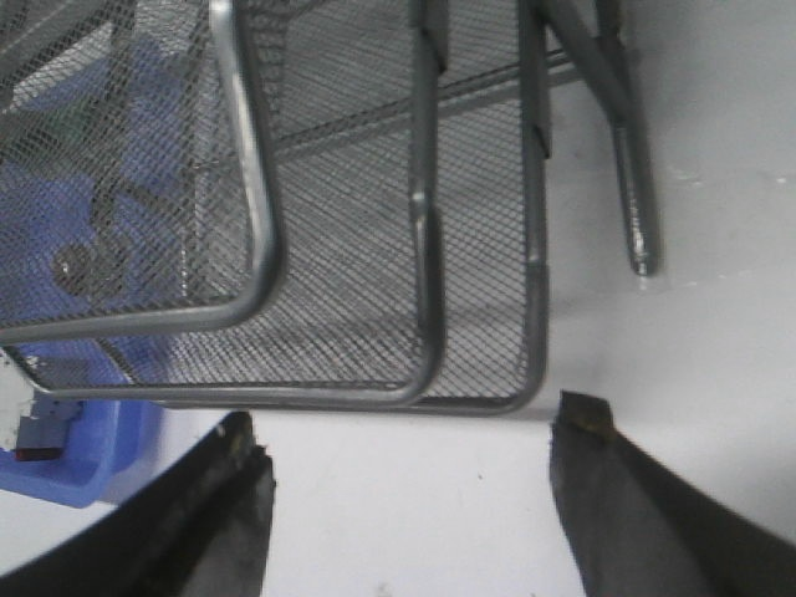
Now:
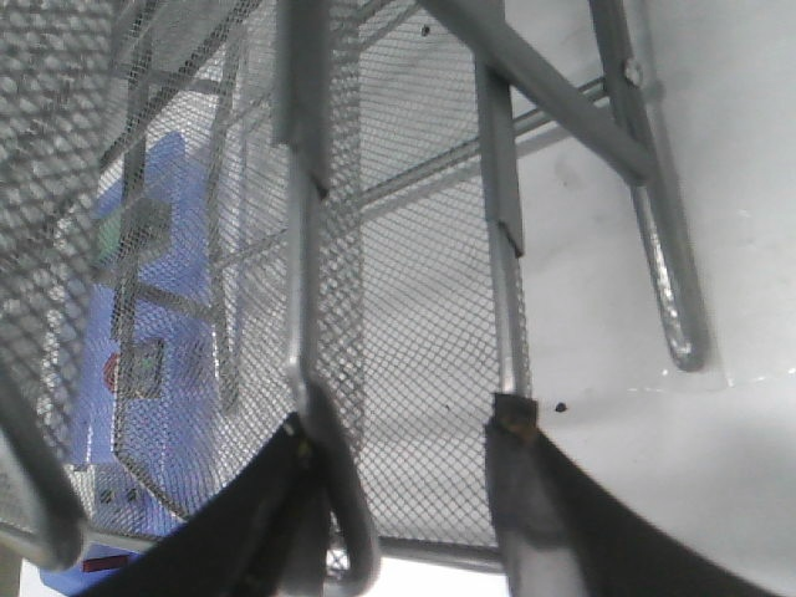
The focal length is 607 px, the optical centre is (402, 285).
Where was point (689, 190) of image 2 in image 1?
[656, 137]
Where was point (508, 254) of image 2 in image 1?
[538, 155]
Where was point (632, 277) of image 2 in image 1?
[603, 203]
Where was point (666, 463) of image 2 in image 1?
[616, 346]
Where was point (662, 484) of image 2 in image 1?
[611, 362]
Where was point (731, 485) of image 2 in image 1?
[666, 360]
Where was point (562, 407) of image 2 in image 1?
hidden
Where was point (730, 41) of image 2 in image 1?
[699, 23]
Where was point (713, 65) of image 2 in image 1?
[684, 40]
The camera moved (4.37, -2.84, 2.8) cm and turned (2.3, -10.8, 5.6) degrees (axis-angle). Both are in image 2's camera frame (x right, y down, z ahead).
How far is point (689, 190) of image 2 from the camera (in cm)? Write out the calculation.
Same point in image 1: (656, 137)
Lens distortion: small
With the camera's turn undone = (656, 137) rotated by (-2.3, 10.8, -5.6) degrees = (783, 117)
Parallax in x = 783 − 689 = 94 px
Pixels from centre = 783 − 402 = 381 px
Depth = (focal length × move right − pixels from centre × move ahead) ÷ parallax = (607 × 4.37 − 381 × 2.8) ÷ 94 = (2652.59 − 1066.8) ÷ 94 = 1585.79 ÷ 94 = 16.9 cm
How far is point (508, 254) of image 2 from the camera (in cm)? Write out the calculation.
Same point in image 1: (538, 155)
Lens distortion: small
With the camera's turn undone = (538, 155) rotated by (-2.3, 10.8, -5.6) degrees = (650, 154)
Parallax in x = 650 − 508 = 142 px
Pixels from centre = 650 − 402 = 248 px
Depth = (focal length × move right − pixels from centre × move ahead) ÷ parallax = (607 × 4.37 − 248 × 2.8) ÷ 142 = (2652.59 − 694.4) ÷ 142 = 1958.19 ÷ 142 = 13.8 cm
